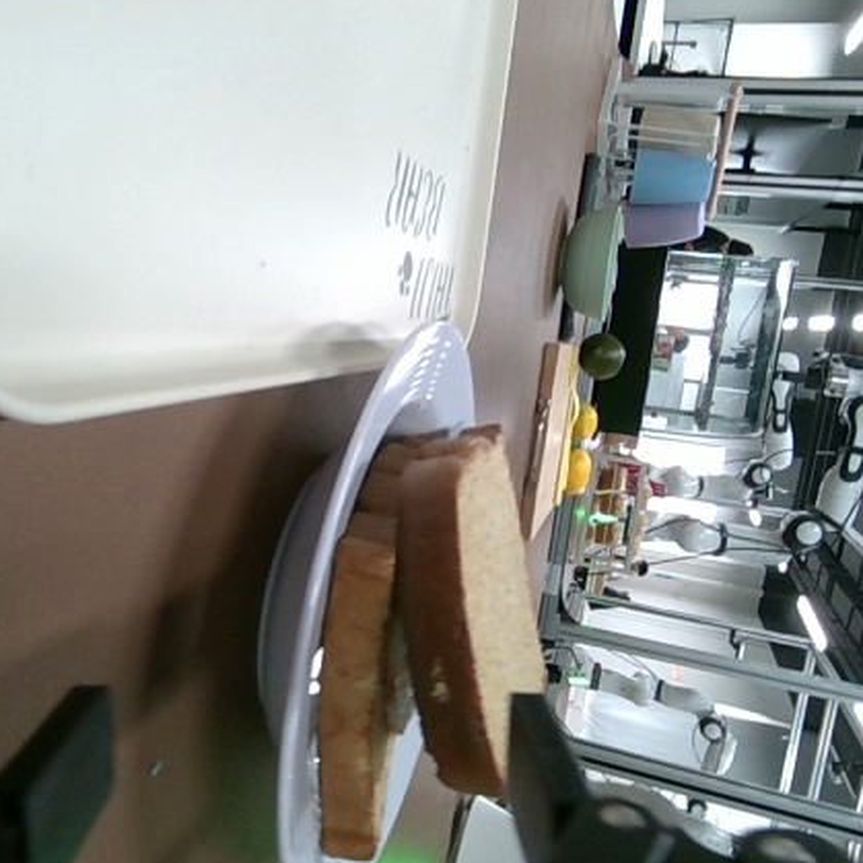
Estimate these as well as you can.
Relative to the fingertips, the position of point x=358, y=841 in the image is lower.
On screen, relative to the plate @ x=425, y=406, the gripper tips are lower.
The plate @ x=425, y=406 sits 30.9 cm from the camera.
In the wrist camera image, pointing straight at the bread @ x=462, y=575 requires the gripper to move up.
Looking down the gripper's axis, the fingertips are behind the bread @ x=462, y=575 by 6.0 cm.
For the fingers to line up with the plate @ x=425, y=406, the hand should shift 3.5 cm right.
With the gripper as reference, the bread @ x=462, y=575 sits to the right.
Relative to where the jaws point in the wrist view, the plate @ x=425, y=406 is 6.3 cm up.
